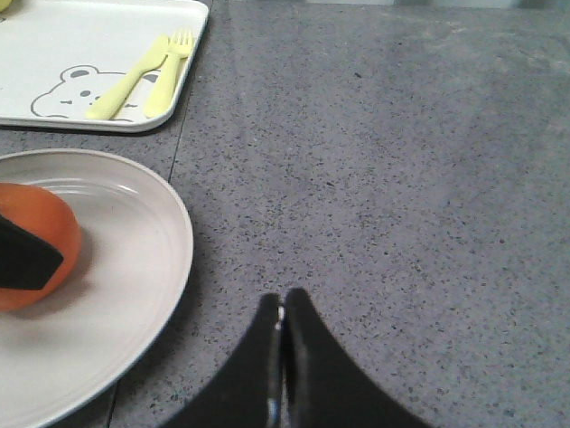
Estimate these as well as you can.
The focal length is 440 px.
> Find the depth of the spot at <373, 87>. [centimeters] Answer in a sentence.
The z-distance from the camera to the spot at <373, 87> is 45.1 cm.
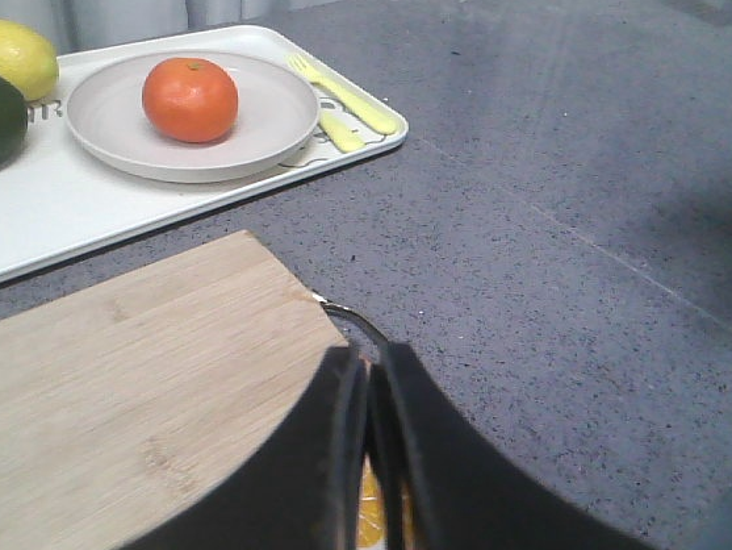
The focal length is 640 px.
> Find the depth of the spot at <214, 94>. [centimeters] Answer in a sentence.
The z-distance from the camera to the spot at <214, 94> is 48.0 cm.
